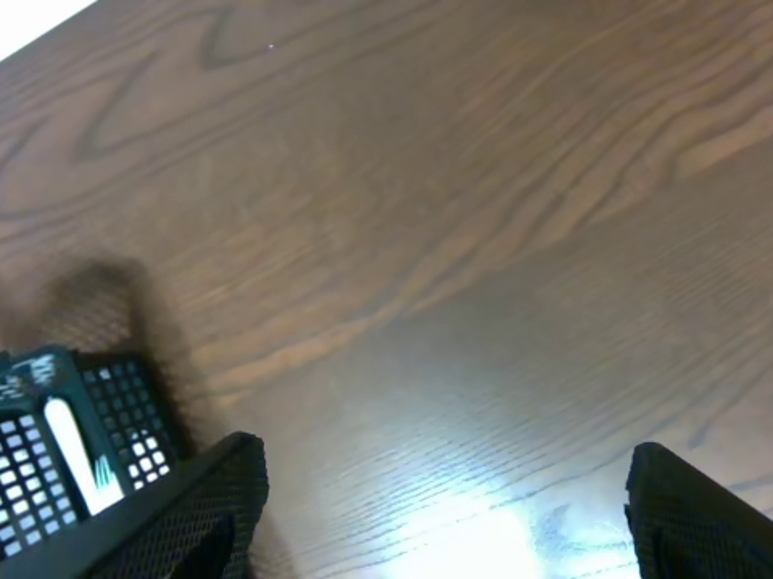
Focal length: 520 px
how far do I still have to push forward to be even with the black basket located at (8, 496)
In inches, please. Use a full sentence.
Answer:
Along where the gripper points, the separation between its tips and the black basket located at (8, 496) is 8.2in.
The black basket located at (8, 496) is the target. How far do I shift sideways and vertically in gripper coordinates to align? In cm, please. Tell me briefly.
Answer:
The gripper should go 32.1cm to the left and 22.7cm down.
